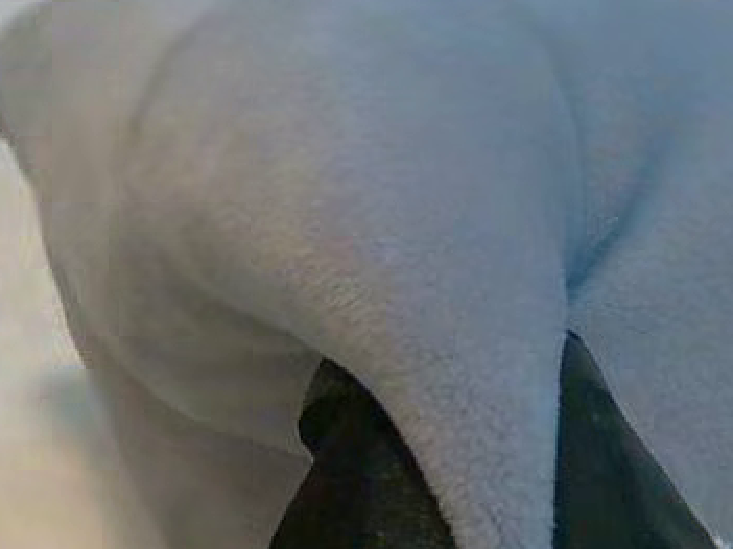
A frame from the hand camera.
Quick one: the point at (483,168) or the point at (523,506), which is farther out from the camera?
the point at (483,168)
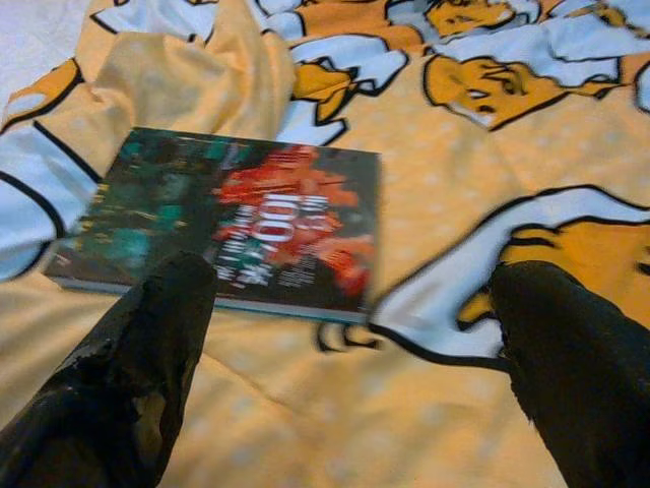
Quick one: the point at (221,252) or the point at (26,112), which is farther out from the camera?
the point at (26,112)
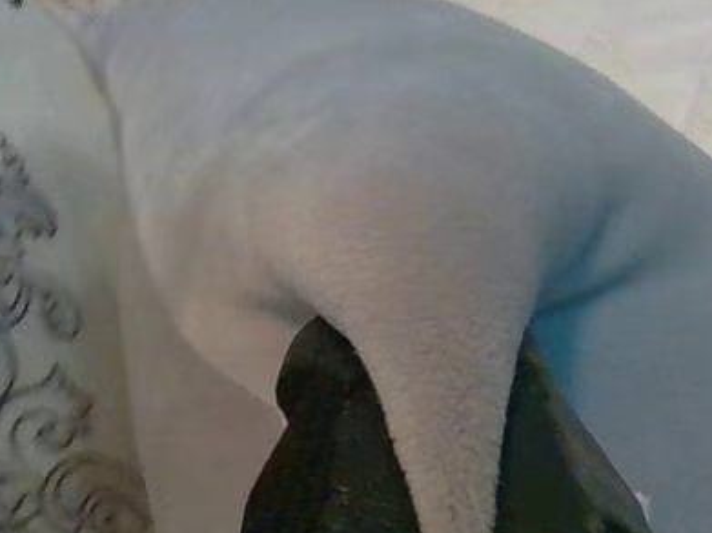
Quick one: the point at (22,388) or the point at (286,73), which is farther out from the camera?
the point at (22,388)
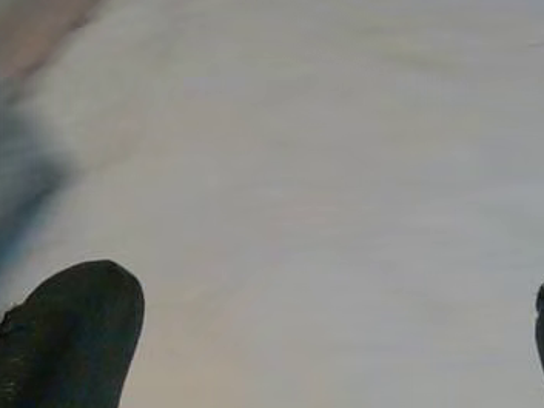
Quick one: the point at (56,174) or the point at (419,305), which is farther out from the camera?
the point at (56,174)
